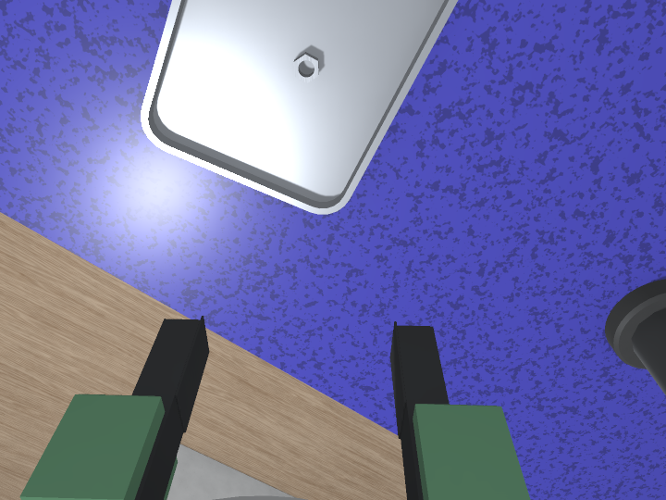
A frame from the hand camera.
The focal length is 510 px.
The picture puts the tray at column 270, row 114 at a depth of 14.2 in.
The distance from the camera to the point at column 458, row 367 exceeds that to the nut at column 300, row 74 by 6.0 in.
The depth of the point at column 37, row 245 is 59.0 in.
